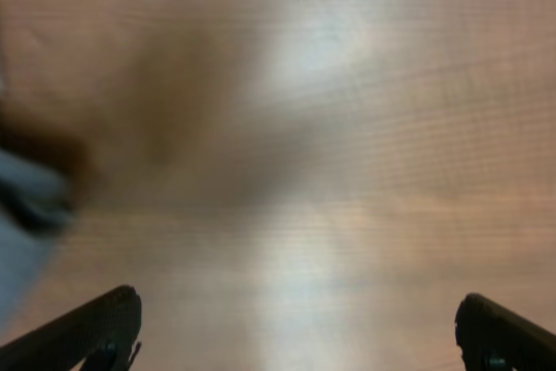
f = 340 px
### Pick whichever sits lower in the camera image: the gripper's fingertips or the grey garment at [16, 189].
The gripper's fingertips

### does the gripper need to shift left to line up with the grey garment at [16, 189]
Yep

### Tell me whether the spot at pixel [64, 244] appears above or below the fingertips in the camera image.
Above

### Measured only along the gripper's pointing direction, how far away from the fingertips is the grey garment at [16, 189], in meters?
Around 0.135m

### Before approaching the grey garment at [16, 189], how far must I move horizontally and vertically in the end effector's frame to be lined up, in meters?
0.197m left and 0.031m down

